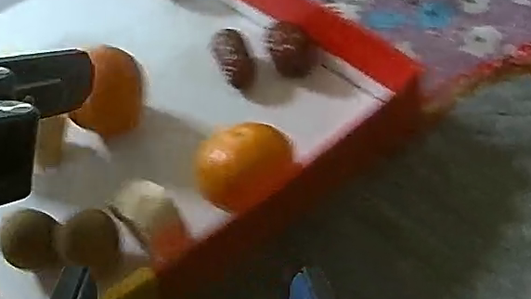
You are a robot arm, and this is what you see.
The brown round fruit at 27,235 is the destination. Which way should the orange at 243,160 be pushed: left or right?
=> Left.
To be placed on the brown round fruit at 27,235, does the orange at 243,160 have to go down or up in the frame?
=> Down.
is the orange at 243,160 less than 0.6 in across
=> No.
